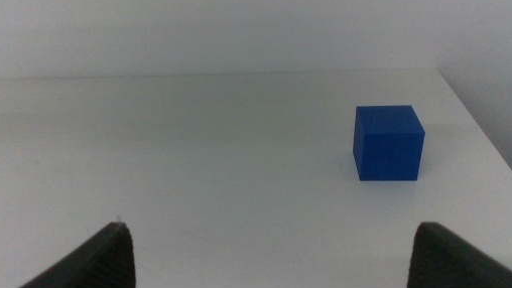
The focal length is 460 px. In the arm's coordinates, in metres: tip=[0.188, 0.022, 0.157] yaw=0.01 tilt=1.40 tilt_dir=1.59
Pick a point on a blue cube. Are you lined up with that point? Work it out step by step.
Blue cube: pixel (390, 131)
Going straight down, the gripper lands: below the picture
Gap right in the picture ≈ 0.110 m
Gap up in the picture ≈ 0.252 m
Picture right, in the arm's axes = (cos(yaw), sin(yaw)) = (cos(0.01), sin(0.01)) = (1.000, 0.010)
Picture up, in the arm's axes = (-sin(yaw), cos(yaw)) = (-0.010, 1.000)
Move = gap right × picture right + gap up × picture up = 0.110 × (1.000, 0.010) + 0.252 × (-0.010, 1.000) = (0.107, 0.253) m
New position = tip + move = (0.188, 0.022) + (0.107, 0.253) = (0.295, 0.275) m
Length of the move = √(0.107² + 0.253²) = 0.275 m
Lined up (within 0.02 m)? 0.275 ≥ 0.02, so no
